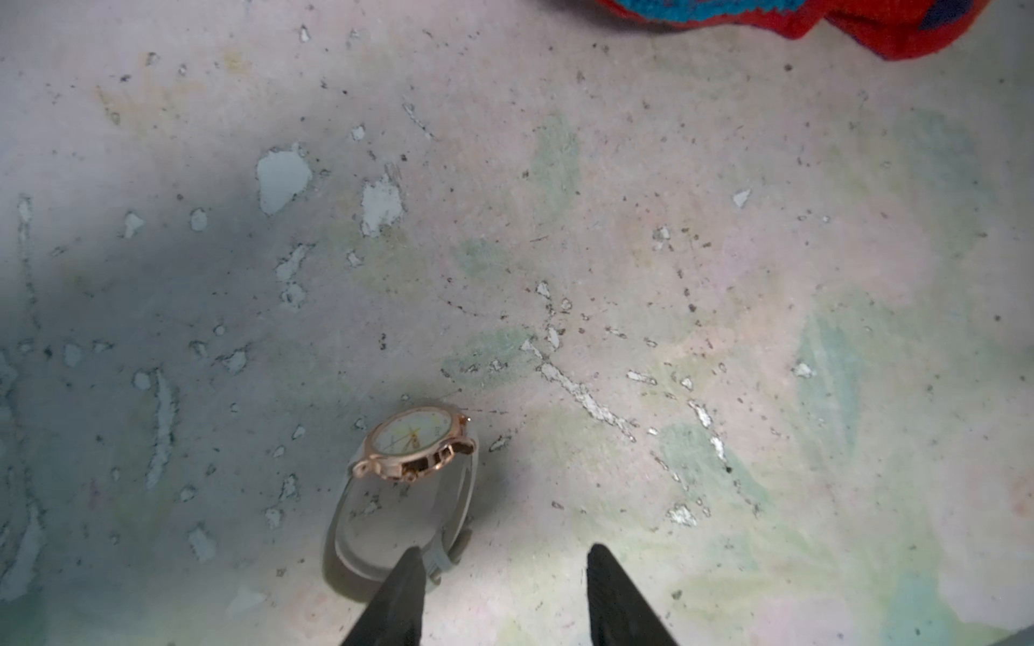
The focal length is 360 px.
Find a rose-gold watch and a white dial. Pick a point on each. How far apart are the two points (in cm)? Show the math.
Rose-gold watch: at (407, 490), depth ≈ 12.7 cm
White dial: at (418, 429), depth ≈ 11.7 cm
Difference in the image plane ≈ 2.3 cm
Depth difference = 12.7 − 11.7 = 1.0 cm
Distance = √(difference in the image plane² + depth difference²) = √(2.3² + 1.0²) = 2.5 cm
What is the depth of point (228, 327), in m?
0.123
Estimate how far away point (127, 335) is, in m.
0.122
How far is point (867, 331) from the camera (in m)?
0.129
